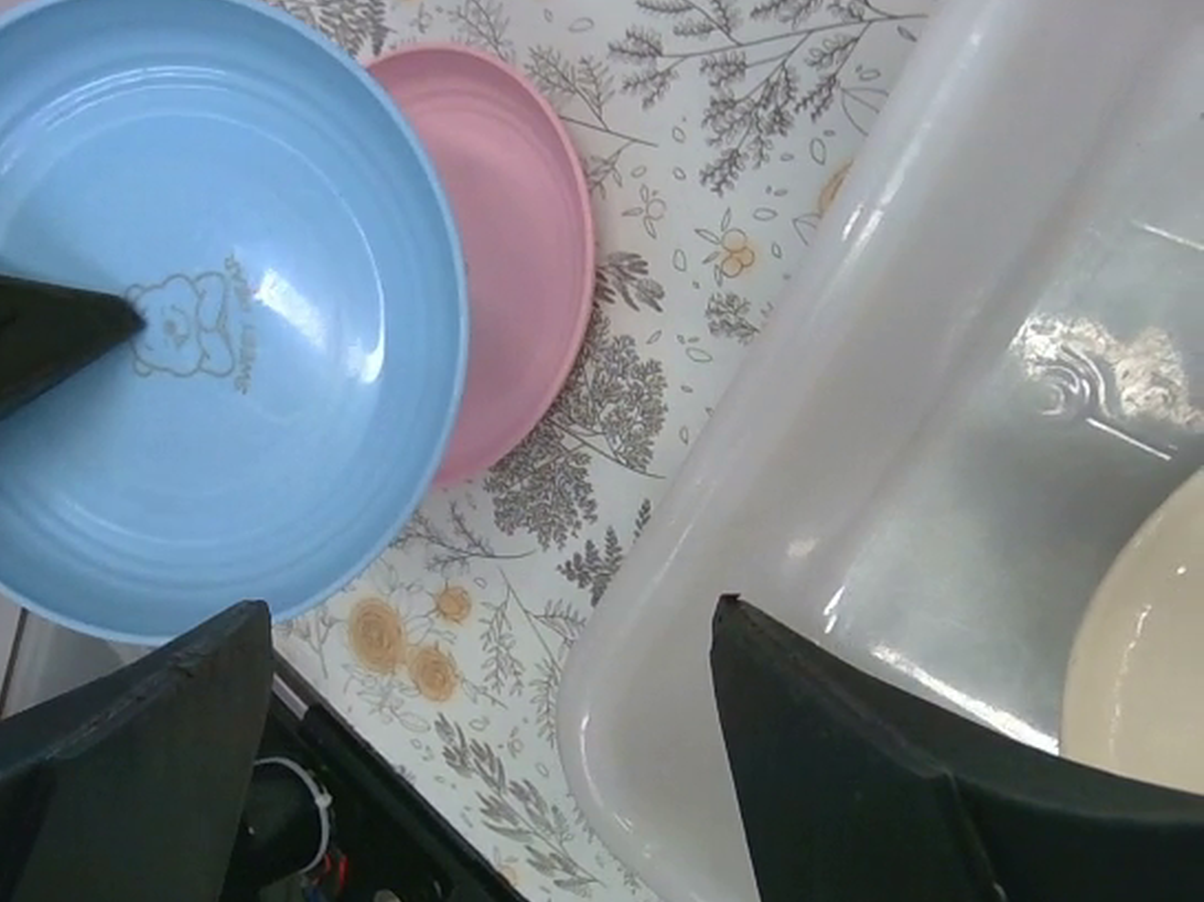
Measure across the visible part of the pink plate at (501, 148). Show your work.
True size ≈ 16.5 cm
Edges: (466, 49), (528, 432)
Size in the image = √((528 − 466)² + (432 − 49)²) = 388 px
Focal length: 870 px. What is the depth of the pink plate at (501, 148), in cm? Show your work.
Depth = focal length × true size ÷ size in the image = 870 × 16.5 ÷ 388 = 37.0 cm
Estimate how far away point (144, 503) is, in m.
0.290
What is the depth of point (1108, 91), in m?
0.261
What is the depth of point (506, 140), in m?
0.383
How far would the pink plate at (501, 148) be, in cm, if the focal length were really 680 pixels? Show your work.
Depth = focal length × true size ÷ size in the image = 680 × 16.5 ÷ 388 = 28.9 cm
